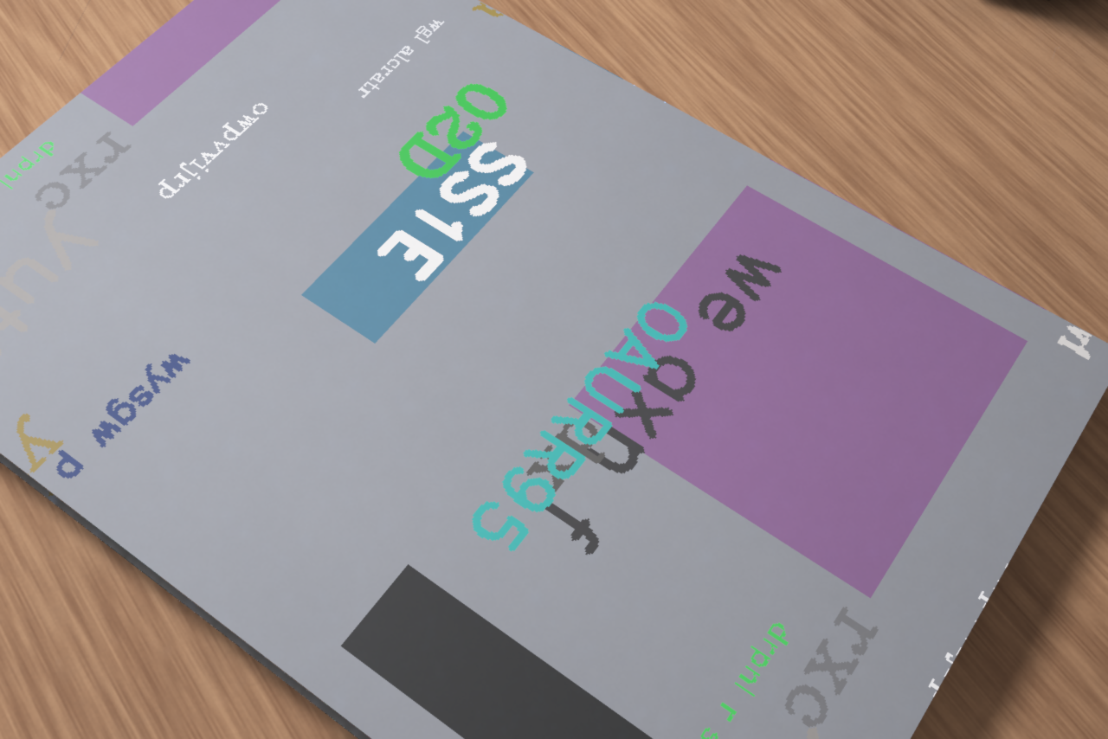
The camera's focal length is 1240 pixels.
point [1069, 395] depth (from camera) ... 250 millimeters.
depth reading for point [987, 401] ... 249 millimeters.
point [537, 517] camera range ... 234 millimeters.
